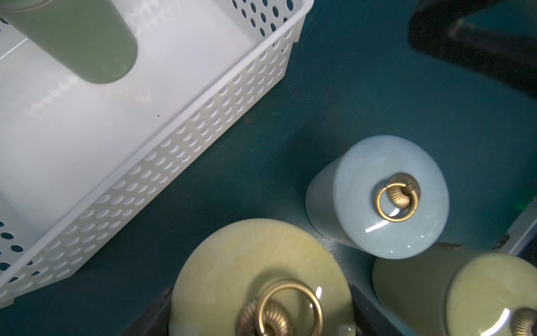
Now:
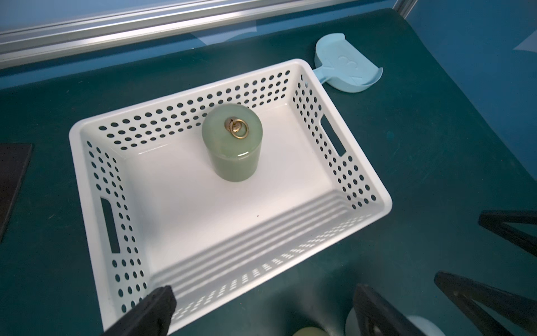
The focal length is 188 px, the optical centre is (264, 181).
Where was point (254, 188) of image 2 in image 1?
[140, 83]
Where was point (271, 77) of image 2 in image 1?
out of view
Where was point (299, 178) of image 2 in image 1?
[203, 48]
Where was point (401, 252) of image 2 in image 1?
[361, 96]
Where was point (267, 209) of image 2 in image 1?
[167, 104]
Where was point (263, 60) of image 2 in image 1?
out of view
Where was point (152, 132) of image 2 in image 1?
out of view
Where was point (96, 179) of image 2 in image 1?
out of view
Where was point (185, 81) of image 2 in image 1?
out of view
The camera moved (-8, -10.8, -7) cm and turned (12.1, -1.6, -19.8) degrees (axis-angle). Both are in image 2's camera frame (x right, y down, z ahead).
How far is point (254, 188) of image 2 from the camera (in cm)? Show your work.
Same point in image 1: (140, 83)
Lens distortion: small, but non-square pixels can throw off triangulation
Depth ≈ 30.6 cm
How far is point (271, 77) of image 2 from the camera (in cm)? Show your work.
Same point in image 1: out of view, so can't triangulate
Depth ≈ 31.2 cm
